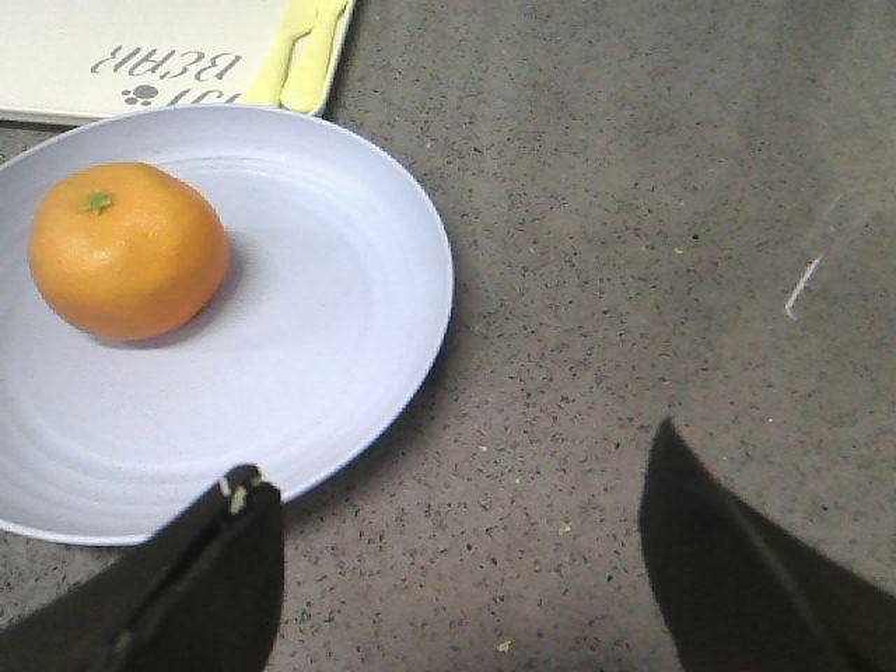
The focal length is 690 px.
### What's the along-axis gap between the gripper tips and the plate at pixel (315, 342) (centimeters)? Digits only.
17.8

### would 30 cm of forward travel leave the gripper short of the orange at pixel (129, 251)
Nope.

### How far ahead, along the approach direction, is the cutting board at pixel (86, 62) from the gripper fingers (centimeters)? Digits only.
34.1

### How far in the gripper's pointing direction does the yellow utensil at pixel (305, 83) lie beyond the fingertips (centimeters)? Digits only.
32.3

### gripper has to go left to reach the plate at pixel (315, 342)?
Yep.

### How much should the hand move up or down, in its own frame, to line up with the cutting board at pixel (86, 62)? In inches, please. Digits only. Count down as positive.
-2.7

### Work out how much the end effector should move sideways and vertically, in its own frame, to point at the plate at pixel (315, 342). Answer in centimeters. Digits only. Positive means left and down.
[6.0, 4.3]

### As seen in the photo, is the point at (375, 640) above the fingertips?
Nope.

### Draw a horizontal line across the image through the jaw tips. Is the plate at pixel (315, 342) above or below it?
Above.

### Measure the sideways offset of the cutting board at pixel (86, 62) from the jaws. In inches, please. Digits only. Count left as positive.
8.6

